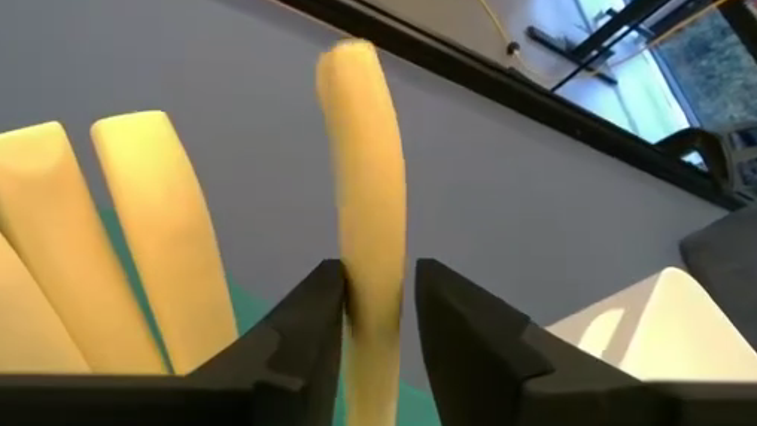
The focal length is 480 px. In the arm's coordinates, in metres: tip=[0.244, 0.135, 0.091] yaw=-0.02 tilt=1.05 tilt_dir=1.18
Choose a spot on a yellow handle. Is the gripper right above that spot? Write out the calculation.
Yellow handle: pixel (362, 176)
Going straight down, the gripper lands at: (219, 373)
Offset right in the image: about -0.018 m, after correcting for the viewing angle (in raw pixels, the point is right of the landing spot)
Offset up in the image: about 0.010 m
Image right, in the arm's axes = (cos(yaw), sin(yaw)) = (cos(-0.02), sin(-0.02)) = (1.000, -0.020)
Image up, in the arm's axes = (-sin(yaw), cos(yaw)) = (0.020, 1.000)
Move = offset right * image right + offset up * image up = -0.018 * (1.000, -0.020) + 0.010 * (0.020, 1.000) = (-0.018, 0.010) m
New position = tip + move = (0.244, 0.135) + (-0.018, 0.010) = (0.226, 0.145) m
Length of the move = sqrt((-0.018)^2 + 0.010^2) = 0.021 m
Lined up (within 0.02 m)? 0.021 >= 0.02, so no
